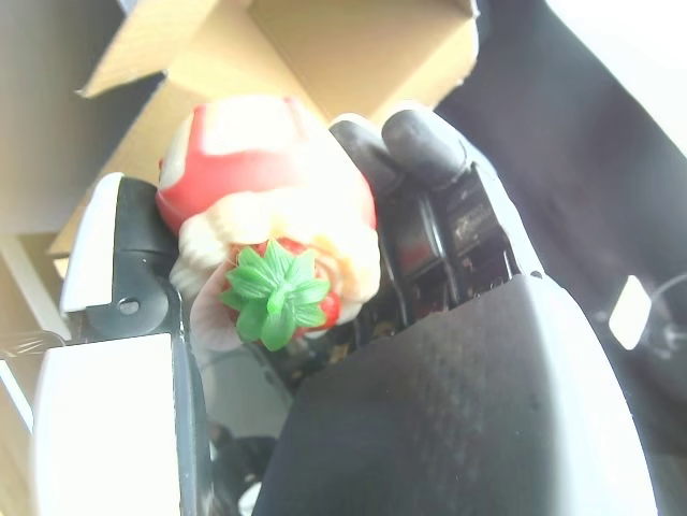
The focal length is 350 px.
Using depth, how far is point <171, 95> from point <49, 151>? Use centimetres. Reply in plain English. Close to 27.2 cm.
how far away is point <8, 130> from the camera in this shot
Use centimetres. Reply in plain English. Its depth is about 28.9 cm.
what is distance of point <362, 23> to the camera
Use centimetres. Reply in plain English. Close to 30.5 cm.
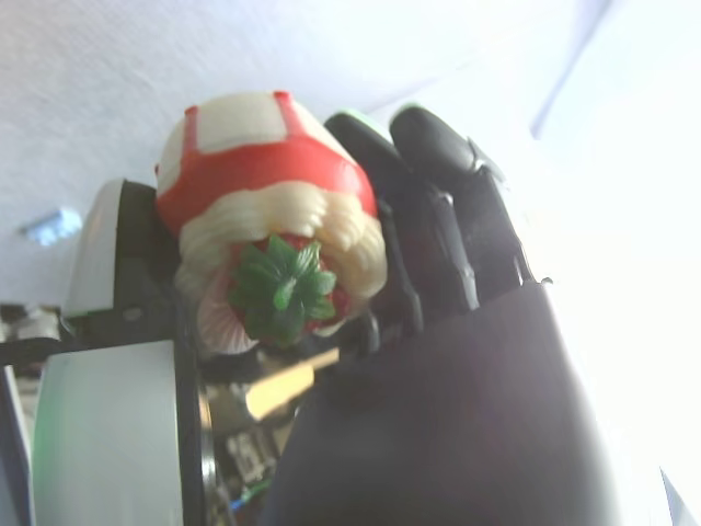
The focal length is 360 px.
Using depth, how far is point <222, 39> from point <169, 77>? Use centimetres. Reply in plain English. Close to 3.6 cm.
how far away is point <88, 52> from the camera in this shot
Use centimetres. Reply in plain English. Its depth is about 16.1 cm.
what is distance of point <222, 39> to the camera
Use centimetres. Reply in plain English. Close to 18.2 cm.
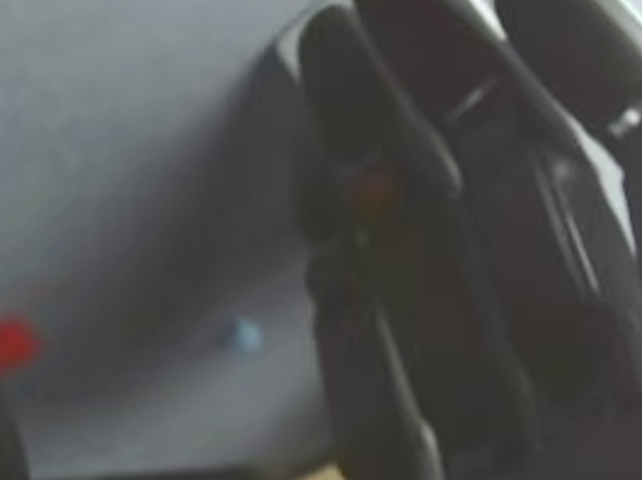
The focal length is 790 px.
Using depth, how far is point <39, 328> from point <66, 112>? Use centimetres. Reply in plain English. Close to 14.7 cm.
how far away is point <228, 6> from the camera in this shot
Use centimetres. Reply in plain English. Its depth is about 31.3 cm.
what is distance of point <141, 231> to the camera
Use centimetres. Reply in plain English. Close to 39.8 cm.
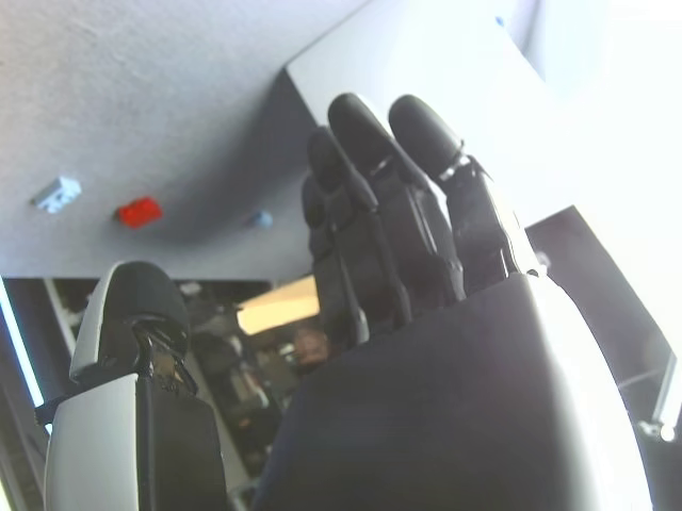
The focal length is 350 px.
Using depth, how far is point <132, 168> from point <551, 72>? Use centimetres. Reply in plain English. Close to 46.0 cm.
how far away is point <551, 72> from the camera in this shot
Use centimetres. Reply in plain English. Its depth is about 41.3 cm.
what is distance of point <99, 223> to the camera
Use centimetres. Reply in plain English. Close to 33.8 cm.
